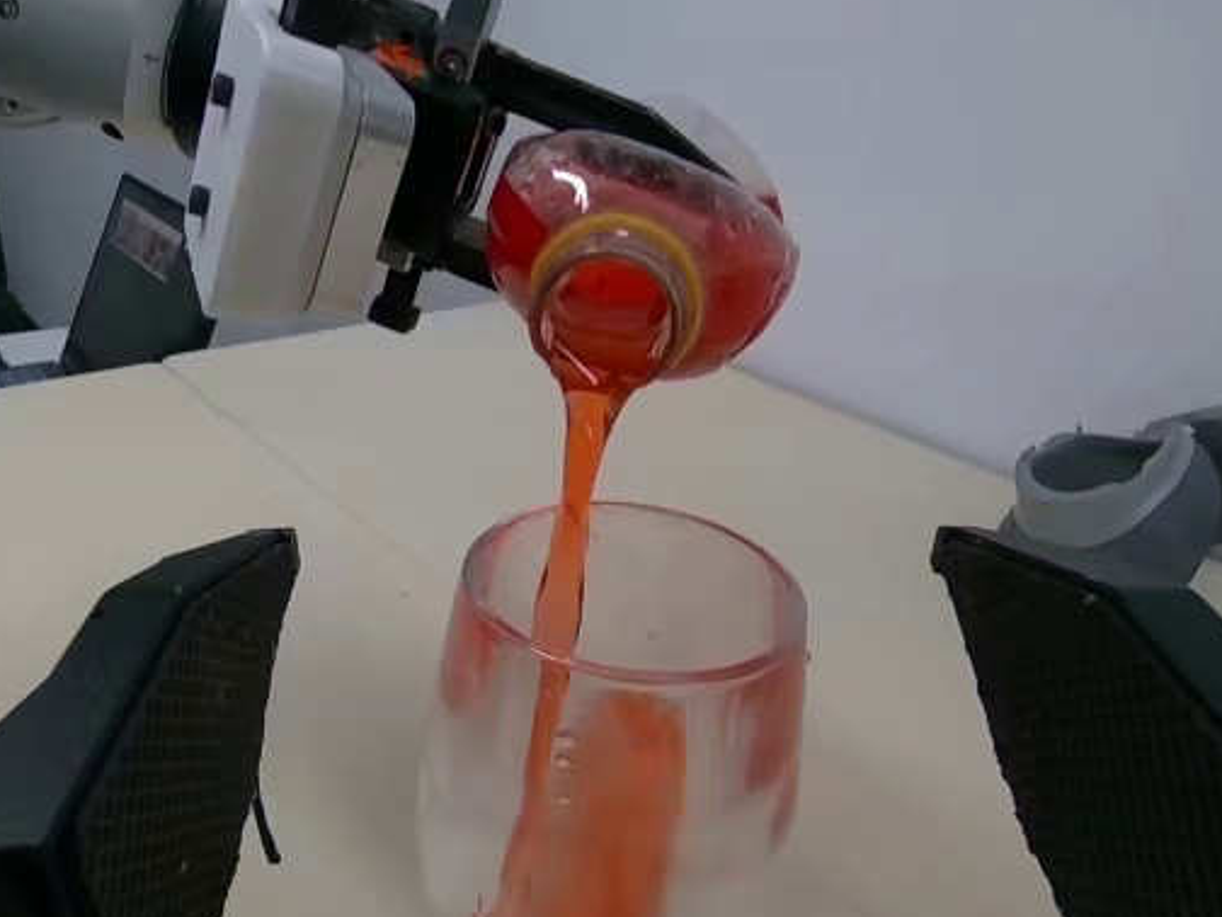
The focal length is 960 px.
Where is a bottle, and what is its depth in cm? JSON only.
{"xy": [641, 265], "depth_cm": 17.5}
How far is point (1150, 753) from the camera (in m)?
0.069
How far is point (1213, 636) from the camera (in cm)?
7.0
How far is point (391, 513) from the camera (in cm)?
53.4
